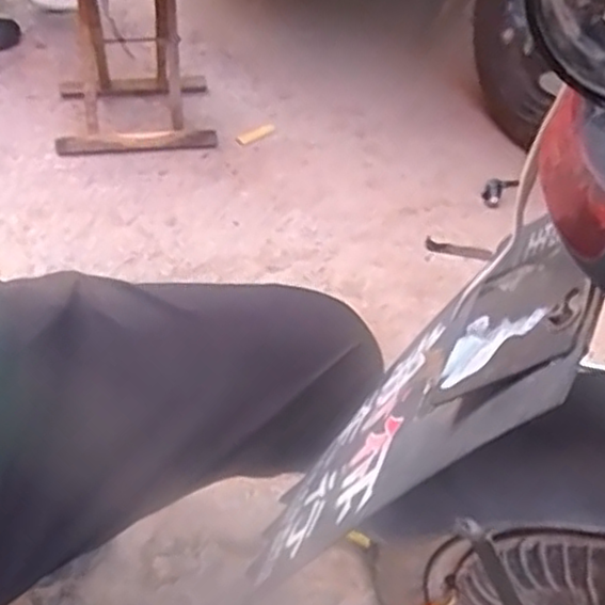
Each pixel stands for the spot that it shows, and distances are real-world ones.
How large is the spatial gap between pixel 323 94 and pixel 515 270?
1.42 meters

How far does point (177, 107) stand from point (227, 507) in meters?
0.91

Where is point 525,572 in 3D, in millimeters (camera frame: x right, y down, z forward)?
(151, 184, 494)

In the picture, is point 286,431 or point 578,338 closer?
point 578,338

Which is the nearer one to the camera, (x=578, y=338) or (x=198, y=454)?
(x=578, y=338)

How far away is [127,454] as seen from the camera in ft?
1.66

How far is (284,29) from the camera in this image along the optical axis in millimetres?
2001

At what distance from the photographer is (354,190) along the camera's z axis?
4.632 feet

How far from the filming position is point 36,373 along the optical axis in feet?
1.65

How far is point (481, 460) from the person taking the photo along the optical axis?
1.435 ft

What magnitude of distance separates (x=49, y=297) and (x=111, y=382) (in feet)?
0.29

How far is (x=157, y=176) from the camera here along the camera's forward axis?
1.36m

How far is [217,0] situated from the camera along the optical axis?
1987 millimetres

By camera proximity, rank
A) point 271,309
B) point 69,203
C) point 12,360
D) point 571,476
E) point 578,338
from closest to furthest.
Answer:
point 578,338 < point 571,476 < point 12,360 < point 271,309 < point 69,203

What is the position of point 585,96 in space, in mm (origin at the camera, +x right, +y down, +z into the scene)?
(104, -75, 297)

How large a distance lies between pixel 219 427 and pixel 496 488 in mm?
199

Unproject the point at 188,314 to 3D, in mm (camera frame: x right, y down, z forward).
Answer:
(-92, 10, 578)

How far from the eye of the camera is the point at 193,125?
147.2 cm

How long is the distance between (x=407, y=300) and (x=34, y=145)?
0.78m

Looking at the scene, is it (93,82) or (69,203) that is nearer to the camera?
(69,203)

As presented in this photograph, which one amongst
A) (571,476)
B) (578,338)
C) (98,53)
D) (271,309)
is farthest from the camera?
(98,53)

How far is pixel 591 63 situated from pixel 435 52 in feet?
5.46

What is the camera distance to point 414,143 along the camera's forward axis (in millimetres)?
1591
